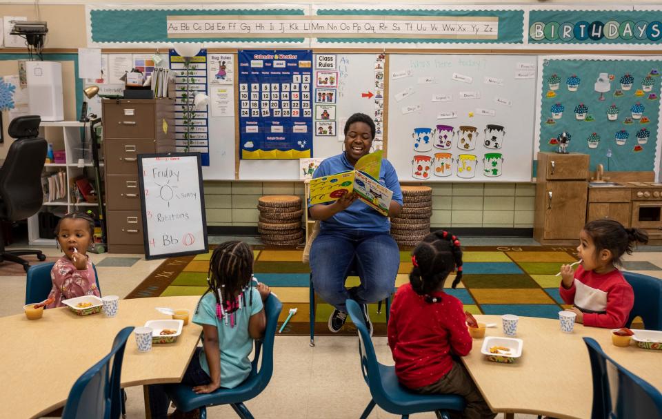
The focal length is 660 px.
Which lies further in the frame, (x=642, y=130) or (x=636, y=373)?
(x=642, y=130)

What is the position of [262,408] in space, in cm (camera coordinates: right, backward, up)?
(-35, -332, -100)

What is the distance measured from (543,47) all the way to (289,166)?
2891mm

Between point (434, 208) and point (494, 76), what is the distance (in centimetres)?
151

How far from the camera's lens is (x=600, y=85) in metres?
6.85

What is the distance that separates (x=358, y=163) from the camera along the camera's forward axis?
3.53 metres

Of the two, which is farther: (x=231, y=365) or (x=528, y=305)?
(x=528, y=305)

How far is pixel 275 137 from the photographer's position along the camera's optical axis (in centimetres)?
695

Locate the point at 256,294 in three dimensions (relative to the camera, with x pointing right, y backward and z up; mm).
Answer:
(-294, -2596, -334)

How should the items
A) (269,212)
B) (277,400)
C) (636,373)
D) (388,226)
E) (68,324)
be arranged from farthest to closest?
1. (269,212)
2. (388,226)
3. (277,400)
4. (68,324)
5. (636,373)

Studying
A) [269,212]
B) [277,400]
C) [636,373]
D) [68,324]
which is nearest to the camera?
[636,373]

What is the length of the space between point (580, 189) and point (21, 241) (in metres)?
5.92

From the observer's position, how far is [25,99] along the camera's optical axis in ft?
23.0

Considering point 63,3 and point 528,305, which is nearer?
point 528,305

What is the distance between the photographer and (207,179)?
7.04m

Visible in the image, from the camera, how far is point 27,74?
6.69 metres

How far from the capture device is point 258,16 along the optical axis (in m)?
6.78

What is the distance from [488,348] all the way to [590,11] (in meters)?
5.43

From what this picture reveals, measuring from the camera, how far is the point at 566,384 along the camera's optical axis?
2.15m

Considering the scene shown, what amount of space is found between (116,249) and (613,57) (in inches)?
212

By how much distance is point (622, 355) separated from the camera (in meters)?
2.36

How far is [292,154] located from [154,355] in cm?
473

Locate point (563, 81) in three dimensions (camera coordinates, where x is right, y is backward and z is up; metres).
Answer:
(2.40, -6.83, 1.33)
